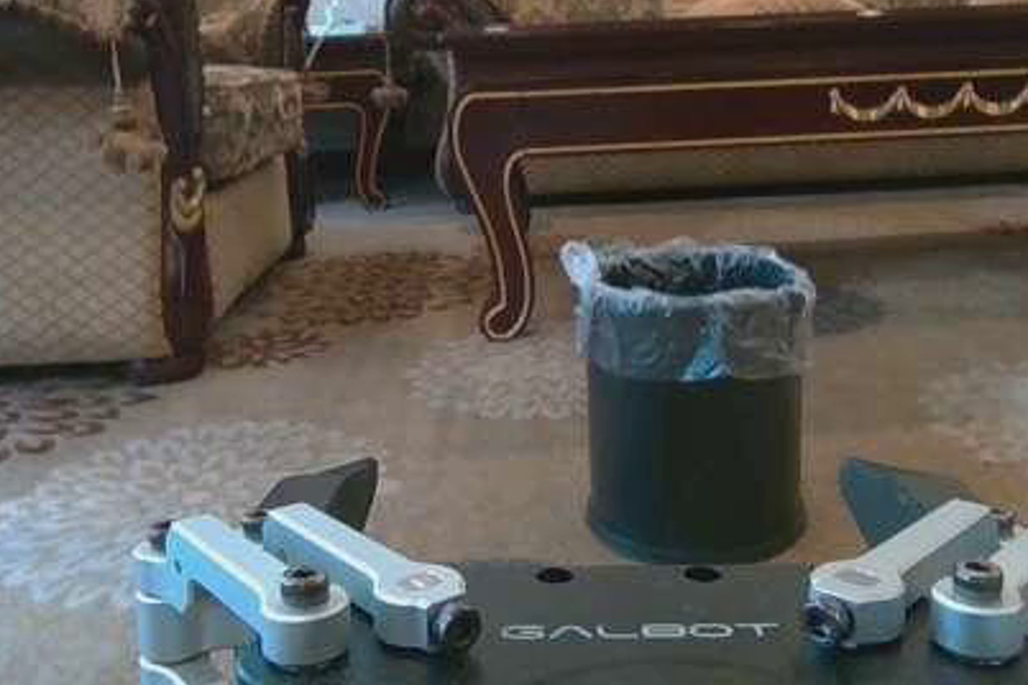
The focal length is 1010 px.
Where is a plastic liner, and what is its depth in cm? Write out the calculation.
Location: (684, 310)
Opposite edges: (579, 311), (811, 311)
Size in the image = 811 - 579 = 232 px
Physical size ≈ 21.8 cm
Distance = focal length * physical size / size in the image = 1010 * 21.8 / 232 = 94.9 cm
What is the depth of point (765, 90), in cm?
163.1
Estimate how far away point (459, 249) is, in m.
2.404
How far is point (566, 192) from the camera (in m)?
2.897
